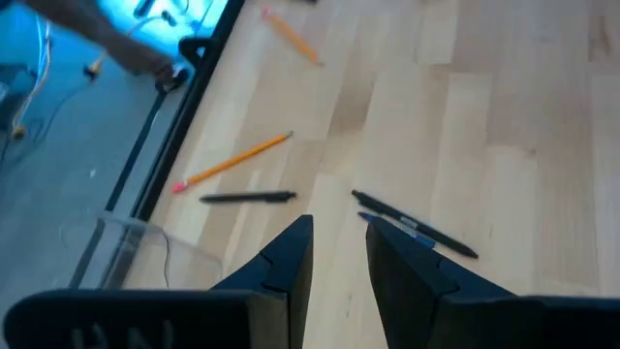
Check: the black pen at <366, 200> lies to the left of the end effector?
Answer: No.
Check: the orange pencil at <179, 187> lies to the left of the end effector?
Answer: Yes.
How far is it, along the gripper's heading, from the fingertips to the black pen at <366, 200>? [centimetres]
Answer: 23.1
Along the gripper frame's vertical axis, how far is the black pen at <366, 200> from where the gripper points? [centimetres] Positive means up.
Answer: -9.1
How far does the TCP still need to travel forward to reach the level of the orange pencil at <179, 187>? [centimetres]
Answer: 33.0
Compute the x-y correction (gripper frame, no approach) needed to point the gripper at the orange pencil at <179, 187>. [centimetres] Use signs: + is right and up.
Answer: -20.7, -11.6
